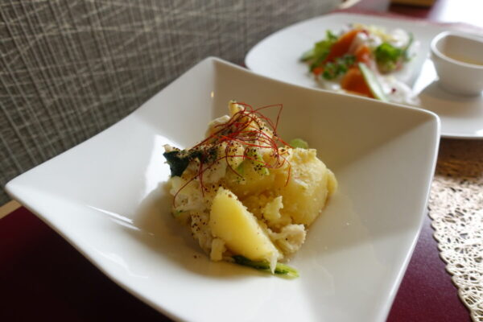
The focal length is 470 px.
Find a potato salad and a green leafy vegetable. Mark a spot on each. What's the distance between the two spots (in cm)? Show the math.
Potato salad: pixel (249, 190), depth: about 22.6 cm
Green leafy vegetable: pixel (266, 266), depth: about 20.2 cm
Gap in the image plane: about 3.2 cm
Depth gap = 22.6 - 20.2 = 2.4 cm
Distance = sqrt(gap in the image plane^2 + depth gap^2) = sqrt(3.2^2 + 2.4^2) = 4.0 cm
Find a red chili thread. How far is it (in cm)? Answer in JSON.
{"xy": [245, 138], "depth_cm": 23.7}
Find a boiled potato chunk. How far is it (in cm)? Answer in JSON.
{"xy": [306, 186], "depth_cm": 22.6}
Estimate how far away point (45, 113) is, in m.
0.302
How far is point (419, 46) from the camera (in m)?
0.439
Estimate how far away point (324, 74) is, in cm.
39.7
